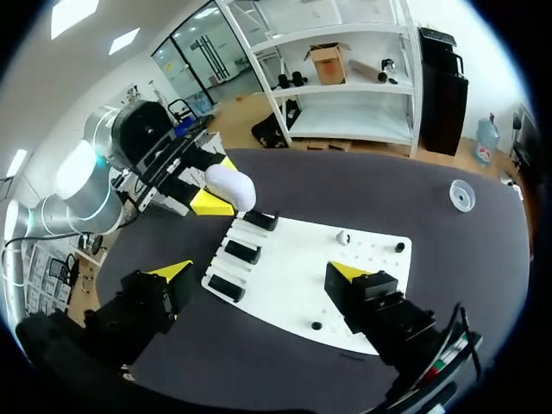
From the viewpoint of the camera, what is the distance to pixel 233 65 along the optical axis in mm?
2855

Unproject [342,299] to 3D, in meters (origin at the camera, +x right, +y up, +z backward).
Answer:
(0.041, -0.052, -0.080)

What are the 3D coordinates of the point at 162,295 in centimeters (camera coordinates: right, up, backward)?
(-4.3, -4.0, -6.1)

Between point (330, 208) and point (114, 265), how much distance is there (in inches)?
25.14

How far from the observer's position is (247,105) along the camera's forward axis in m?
2.961

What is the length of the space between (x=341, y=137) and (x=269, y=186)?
124.7 cm

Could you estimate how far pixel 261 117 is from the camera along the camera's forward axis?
2376 millimetres

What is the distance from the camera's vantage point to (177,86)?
341.4cm

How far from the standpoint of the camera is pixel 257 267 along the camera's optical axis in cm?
26.0

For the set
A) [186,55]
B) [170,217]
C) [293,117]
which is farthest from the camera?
[186,55]

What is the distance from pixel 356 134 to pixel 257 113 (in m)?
1.751

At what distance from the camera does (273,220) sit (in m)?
0.271

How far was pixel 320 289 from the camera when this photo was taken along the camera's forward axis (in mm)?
207

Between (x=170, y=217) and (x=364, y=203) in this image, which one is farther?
(x=170, y=217)

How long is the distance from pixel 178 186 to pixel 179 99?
3.365 m

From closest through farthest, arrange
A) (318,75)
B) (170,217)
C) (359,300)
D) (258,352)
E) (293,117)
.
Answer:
(359,300), (258,352), (170,217), (318,75), (293,117)

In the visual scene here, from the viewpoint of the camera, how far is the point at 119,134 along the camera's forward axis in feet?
0.423

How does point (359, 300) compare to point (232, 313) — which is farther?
point (232, 313)

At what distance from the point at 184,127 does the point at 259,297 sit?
3519mm

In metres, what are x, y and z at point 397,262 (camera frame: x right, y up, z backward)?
(0.173, -0.080, -0.183)

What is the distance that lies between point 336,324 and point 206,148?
45.3cm

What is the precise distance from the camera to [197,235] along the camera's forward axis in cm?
35.5
